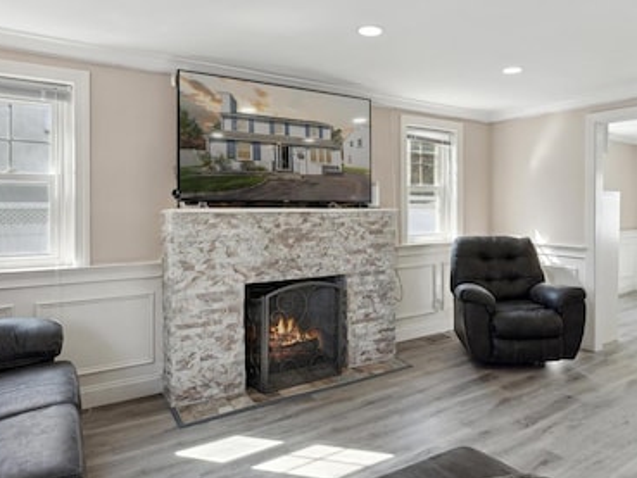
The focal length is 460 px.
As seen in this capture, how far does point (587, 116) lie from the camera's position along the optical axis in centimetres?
411

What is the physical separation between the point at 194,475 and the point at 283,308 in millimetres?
1390

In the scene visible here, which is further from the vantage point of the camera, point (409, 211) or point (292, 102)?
point (409, 211)

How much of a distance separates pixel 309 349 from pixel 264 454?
1.25 m

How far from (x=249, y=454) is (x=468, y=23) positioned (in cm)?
281

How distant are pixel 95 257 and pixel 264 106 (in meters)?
1.64

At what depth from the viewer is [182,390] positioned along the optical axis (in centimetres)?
344

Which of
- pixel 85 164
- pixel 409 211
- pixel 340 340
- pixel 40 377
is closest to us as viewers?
pixel 40 377

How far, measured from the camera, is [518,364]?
3897 mm

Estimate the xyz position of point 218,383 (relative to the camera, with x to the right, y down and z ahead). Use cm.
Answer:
(-68, 101, 353)

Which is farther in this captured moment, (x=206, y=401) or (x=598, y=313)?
(x=598, y=313)

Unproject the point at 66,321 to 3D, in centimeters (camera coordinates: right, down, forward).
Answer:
(-166, 53, 342)

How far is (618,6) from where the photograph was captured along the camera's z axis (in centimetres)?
222

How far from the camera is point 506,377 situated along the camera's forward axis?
12.2ft

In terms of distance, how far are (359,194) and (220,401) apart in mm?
1984

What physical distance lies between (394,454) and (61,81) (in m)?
3.21

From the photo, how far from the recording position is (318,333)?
157 inches

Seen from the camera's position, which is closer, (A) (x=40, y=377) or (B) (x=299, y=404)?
(A) (x=40, y=377)

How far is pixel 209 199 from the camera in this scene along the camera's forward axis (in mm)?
3534

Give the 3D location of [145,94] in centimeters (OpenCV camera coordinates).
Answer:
(-126, -109, 355)

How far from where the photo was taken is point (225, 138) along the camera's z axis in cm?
356

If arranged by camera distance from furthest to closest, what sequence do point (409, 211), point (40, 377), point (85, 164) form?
point (409, 211) → point (85, 164) → point (40, 377)

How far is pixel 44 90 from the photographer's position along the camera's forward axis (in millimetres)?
3297
